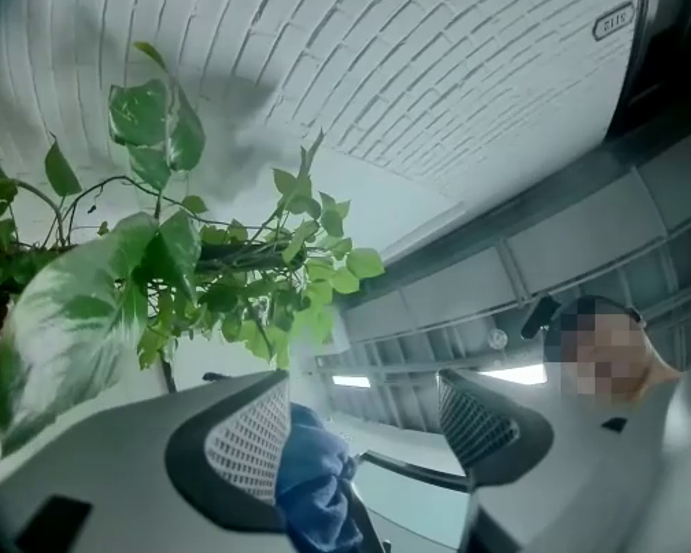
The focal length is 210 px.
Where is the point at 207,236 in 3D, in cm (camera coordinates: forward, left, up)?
(60.7, 44.8, 12.7)

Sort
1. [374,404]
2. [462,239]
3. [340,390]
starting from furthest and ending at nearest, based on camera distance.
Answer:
[340,390], [374,404], [462,239]

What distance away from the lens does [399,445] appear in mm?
2937

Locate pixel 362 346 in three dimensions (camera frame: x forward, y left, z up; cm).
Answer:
(393.7, -32.4, -137.7)

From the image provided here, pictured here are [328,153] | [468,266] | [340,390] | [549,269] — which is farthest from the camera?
[340,390]

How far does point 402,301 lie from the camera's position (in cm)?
259.8

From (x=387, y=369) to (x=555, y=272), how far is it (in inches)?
115.71

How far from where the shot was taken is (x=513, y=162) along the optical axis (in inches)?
40.17

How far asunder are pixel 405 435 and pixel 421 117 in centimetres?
435.9

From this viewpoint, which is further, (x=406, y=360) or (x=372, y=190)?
(x=406, y=360)

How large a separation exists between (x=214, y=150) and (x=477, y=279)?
7.075 ft

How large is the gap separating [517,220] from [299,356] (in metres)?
5.227

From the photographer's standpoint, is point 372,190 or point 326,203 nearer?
point 326,203

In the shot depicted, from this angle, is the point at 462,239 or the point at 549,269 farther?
the point at 462,239

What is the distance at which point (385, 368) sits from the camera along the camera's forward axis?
3.435 meters

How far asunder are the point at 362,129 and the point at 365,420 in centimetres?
519.3

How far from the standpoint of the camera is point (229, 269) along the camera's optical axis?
54.6 centimetres

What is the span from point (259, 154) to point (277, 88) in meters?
0.236

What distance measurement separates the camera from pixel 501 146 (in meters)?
0.841

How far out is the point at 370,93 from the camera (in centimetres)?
50.2

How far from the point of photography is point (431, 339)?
8.754 ft

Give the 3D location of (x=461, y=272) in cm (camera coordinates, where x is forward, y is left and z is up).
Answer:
(192.6, -118.2, 4.0)

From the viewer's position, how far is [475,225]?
2.061m
